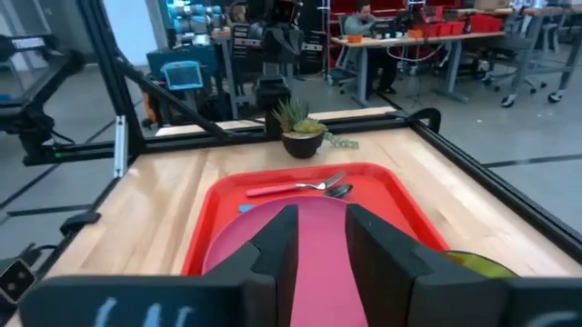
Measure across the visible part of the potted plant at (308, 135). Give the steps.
Physical span ≈ 9.2 cm
Edge pixels: (293, 156), (319, 123)
Apparent span = √((319 − 293)² + (156 − 123)²) = 42 px
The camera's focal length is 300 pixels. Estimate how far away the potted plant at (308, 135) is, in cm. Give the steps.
Depth = focal length × physical span ÷ apparent span = 300 × 9.2 ÷ 42 = 65.7 cm
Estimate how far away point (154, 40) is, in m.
4.57
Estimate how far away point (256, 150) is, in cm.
72.6
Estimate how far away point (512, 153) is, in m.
2.37
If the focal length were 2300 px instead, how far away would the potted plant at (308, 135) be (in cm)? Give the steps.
Depth = focal length × physical span ÷ apparent span = 2300 × 9.2 ÷ 42 = 503.8 cm
